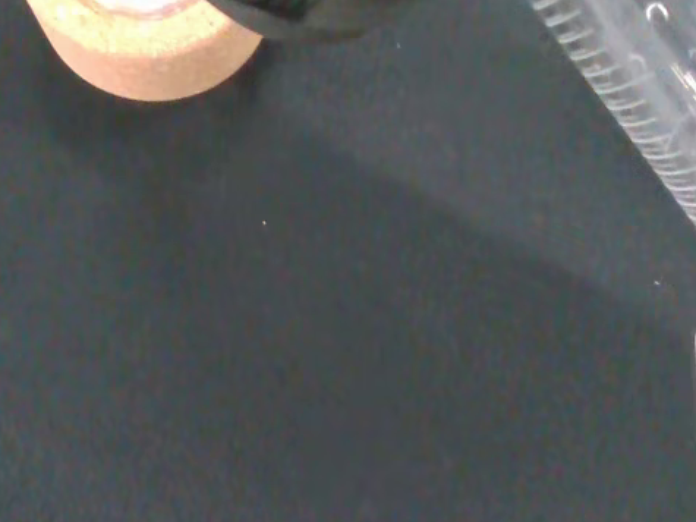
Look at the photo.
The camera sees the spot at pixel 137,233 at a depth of 28.4 centimetres.
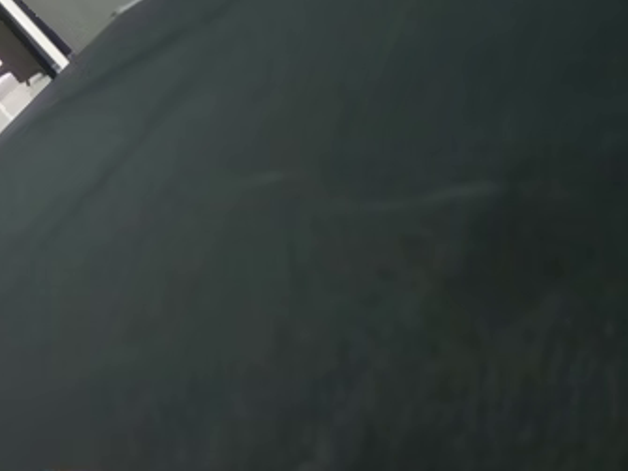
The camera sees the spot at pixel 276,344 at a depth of 23.4 centimetres.
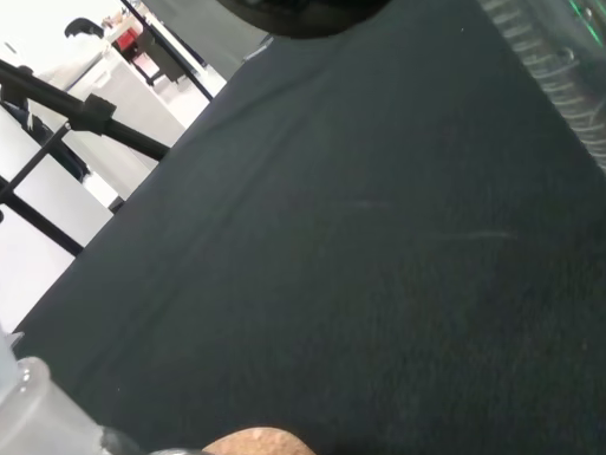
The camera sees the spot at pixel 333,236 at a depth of 32.7 centimetres.
